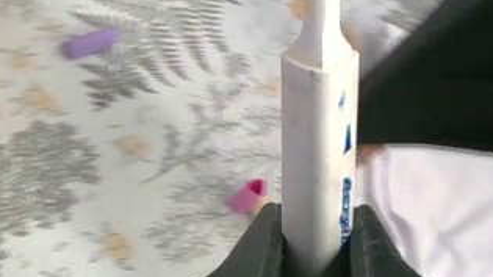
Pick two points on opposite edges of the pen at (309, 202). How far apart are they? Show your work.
Real size ≈ 1.2 cm
Opposite edges: (282, 202), (351, 202)
Apparent size = 351 - 282 = 69 px
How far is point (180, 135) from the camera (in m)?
0.418
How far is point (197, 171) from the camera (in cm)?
41.3
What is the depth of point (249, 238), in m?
0.117
